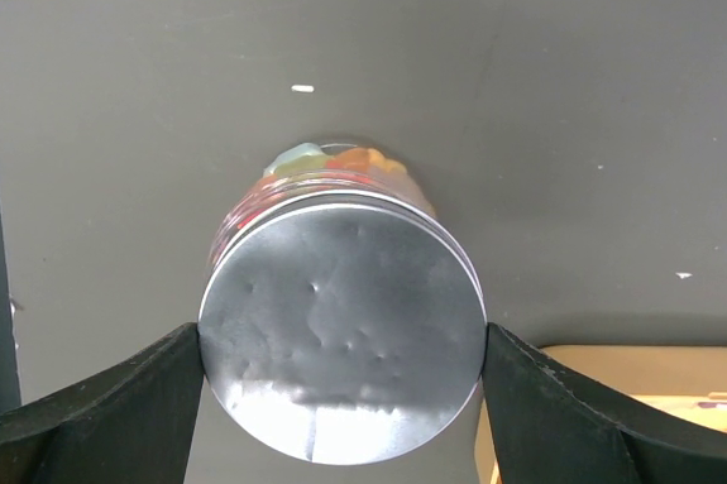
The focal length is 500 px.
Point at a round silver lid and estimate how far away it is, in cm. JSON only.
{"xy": [339, 327], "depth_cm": 13.6}
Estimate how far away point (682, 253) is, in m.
0.217
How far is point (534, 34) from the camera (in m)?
0.177
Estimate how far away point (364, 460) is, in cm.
14.9
